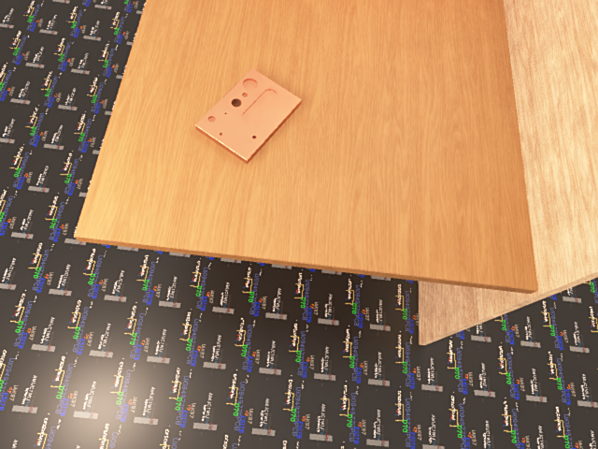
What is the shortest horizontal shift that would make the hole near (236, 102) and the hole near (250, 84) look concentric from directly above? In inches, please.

2.4

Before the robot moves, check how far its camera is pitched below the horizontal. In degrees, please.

67

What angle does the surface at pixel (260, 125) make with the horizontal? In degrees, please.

0

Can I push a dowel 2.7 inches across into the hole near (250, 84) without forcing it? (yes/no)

no

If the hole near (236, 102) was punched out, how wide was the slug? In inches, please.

0.9

